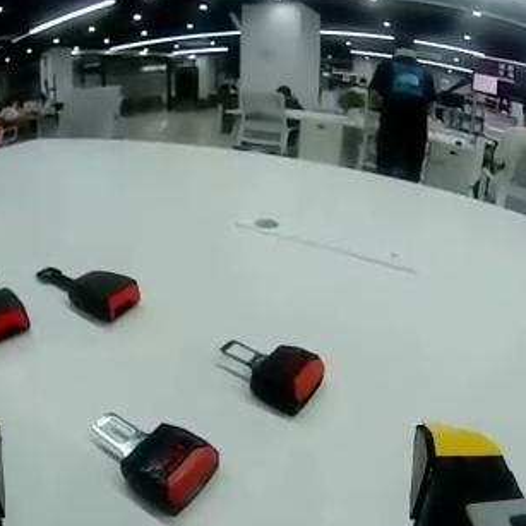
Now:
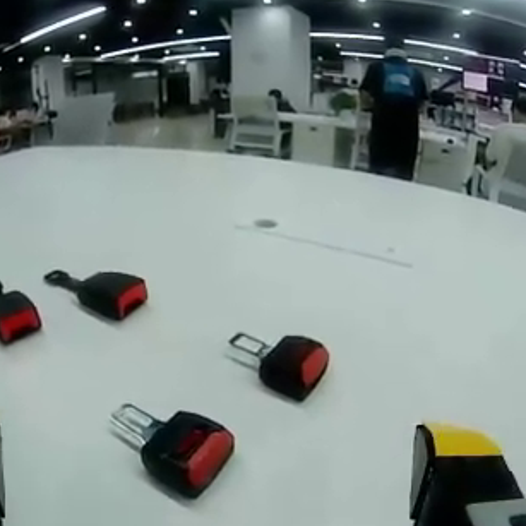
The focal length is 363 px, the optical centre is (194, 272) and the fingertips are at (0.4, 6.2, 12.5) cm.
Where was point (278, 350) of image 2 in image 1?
[271, 360]
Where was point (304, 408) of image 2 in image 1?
[296, 422]
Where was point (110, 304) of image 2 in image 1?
[101, 305]
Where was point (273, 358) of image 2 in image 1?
[265, 369]
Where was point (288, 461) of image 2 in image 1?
[276, 478]
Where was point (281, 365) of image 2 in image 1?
[274, 378]
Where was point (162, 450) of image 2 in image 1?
[143, 464]
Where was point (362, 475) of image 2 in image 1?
[353, 492]
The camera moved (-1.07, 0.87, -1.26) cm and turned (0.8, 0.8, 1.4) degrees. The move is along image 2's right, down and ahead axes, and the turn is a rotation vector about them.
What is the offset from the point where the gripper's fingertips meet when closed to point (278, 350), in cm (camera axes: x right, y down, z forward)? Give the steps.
Same point in image 1: (271, 360)
Lens distortion: too large to triangulate
Depth ~ 29.6 cm
Right of the camera ~ 7.1 cm
Down from the camera ~ 6.6 cm
From the fingertips = (right, down, depth) - fingertips = (7.1, 6.6, 29.6) - (0.4, 6.2, 12.5) = (6.7, 0.4, 17.1) cm
Between the fingers? no
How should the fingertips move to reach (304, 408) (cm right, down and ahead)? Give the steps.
Same point in image 1: (296, 422)
Lens distortion: too large to triangulate
Depth ~ 26.8 cm
Right of the camera ~ 8.8 cm
Down from the camera ~ 11.0 cm
From the fingertips = (right, down, depth) - fingertips = (8.8, 11.0, 26.8) - (0.4, 6.2, 12.5) = (8.4, 4.8, 14.3) cm
Between the fingers? no
